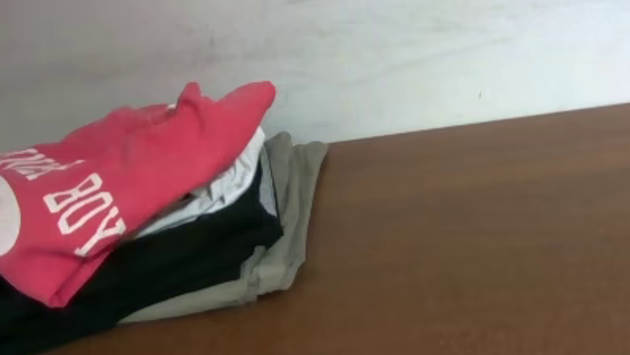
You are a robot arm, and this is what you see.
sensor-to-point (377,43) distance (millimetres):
586
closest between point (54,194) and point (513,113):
point (54,194)
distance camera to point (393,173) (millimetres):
545
